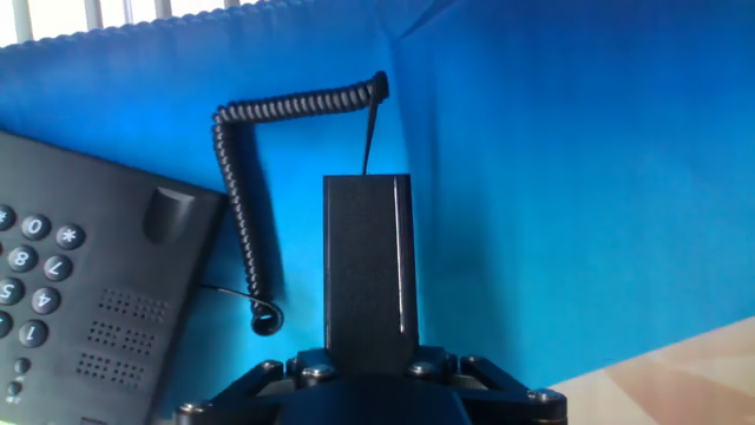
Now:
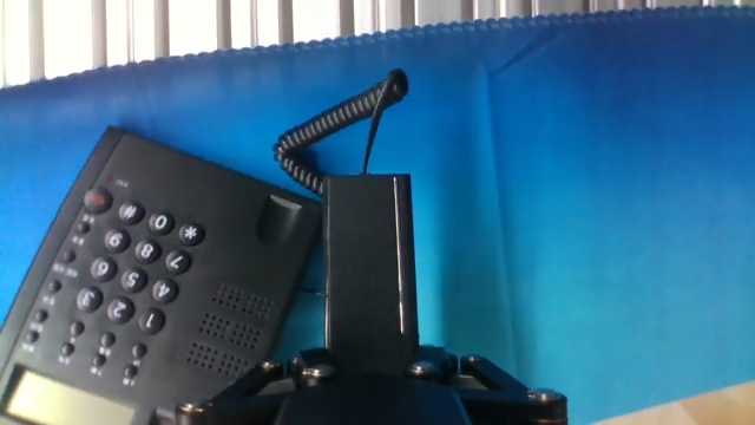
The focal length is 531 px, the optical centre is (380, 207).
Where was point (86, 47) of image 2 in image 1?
out of view
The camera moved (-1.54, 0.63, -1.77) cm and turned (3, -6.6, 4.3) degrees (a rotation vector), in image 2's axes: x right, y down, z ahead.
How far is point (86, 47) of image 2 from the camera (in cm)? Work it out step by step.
In image 1: out of view, so can't triangulate
Estimated depth ≈ 35.2 cm
